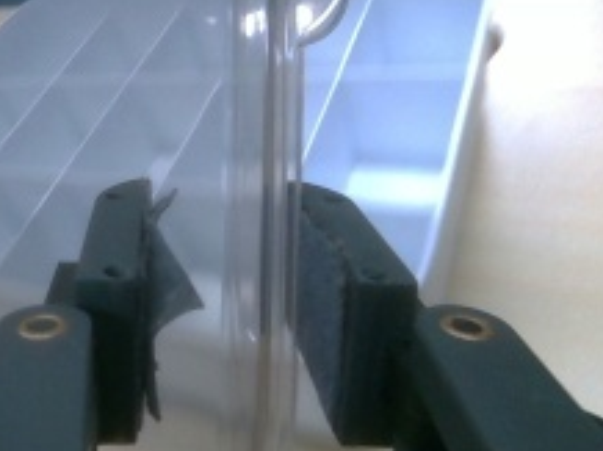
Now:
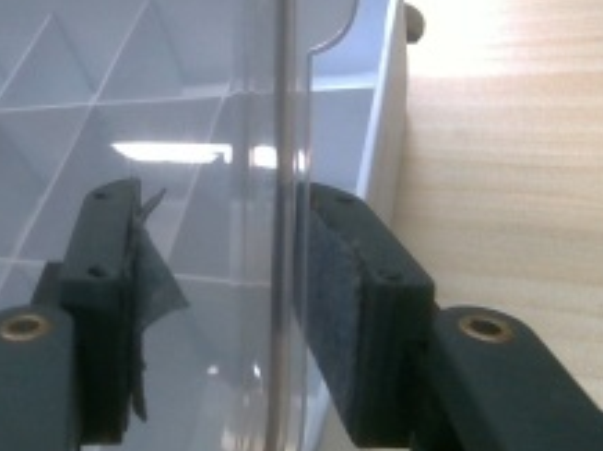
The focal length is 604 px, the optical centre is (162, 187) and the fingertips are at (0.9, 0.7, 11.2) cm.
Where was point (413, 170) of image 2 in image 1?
[487, 174]
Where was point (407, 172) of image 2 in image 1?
[481, 176]
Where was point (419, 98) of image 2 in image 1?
[501, 108]
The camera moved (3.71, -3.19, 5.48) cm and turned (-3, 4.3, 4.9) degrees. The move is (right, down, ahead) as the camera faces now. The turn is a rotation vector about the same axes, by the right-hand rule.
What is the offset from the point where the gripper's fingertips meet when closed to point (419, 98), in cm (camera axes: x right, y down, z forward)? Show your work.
Same point in image 1: (501, 108)
Lens distortion: small
With the camera's turn undone = (501, 108) rotated by (3, -4.3, -4.9) degrees = (438, 53)
Shift in y = 53 − 98 = -45 px
Pixels from centre = 53 − 187 = -134 px
Depth = (focal length × move down − pixels from centre × move ahead) / shift = (604 × (-3.19) − (-134) × 5.48) / (-45) = (-1926.76 − (-734.32)) / (-45) = -1192.44 / (-45) = 26.5 cm
Right of the camera = (x − centre x) × depth / focal length = (419 − 162) × 26.5 / 604 = 11.3 cm
Down from the camera = (y − centre y) × depth / focal length = (98 − 187) × 26.5 / 604 = -3.9 cm
From the fingertips = (right, down, depth) − fingertips = (11.3, -3.9, 26.5) − (0.9, 0.7, 11.2) = (10.4, -4.6, 15.3) cm
Would closing now pinch that exact spot? no
